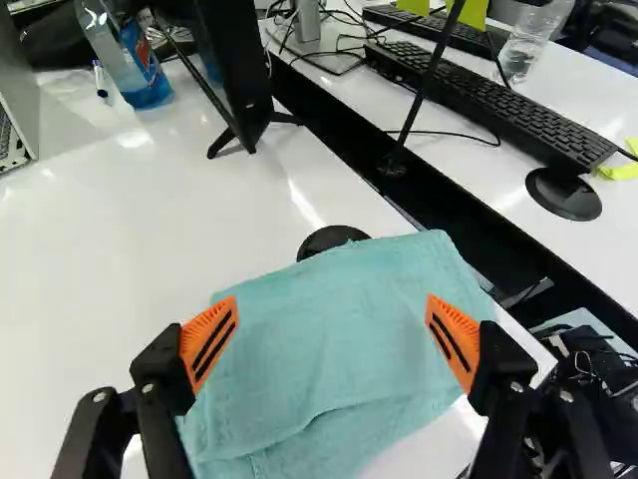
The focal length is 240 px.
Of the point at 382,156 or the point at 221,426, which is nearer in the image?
the point at 221,426

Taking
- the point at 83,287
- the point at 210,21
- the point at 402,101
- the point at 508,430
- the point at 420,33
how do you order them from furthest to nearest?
1. the point at 420,33
2. the point at 402,101
3. the point at 83,287
4. the point at 210,21
5. the point at 508,430

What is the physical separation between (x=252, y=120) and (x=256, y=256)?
0.499 feet

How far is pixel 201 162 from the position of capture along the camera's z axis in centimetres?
33.5

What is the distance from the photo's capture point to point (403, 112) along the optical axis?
1.270 ft

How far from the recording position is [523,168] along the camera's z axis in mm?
318

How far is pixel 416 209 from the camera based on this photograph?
34.6 centimetres

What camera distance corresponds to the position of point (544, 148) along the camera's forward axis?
30.4 centimetres

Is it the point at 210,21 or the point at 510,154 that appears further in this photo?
the point at 510,154

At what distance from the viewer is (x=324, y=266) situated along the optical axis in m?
0.225

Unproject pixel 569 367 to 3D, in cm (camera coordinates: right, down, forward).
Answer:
(73.6, 36.2, 70.5)

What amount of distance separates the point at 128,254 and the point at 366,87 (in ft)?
1.474

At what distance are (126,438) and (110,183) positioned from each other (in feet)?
1.106

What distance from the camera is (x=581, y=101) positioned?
0.406 m

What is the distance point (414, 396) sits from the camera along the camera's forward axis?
168 millimetres

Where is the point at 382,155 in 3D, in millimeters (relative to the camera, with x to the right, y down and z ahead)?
(83, -143, 365)

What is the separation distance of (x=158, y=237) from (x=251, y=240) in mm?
107

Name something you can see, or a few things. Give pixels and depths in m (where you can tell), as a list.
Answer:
- laptop (12, 140)
- towel (329, 339): 0.182 m
- black disc (333, 238): 0.264 m
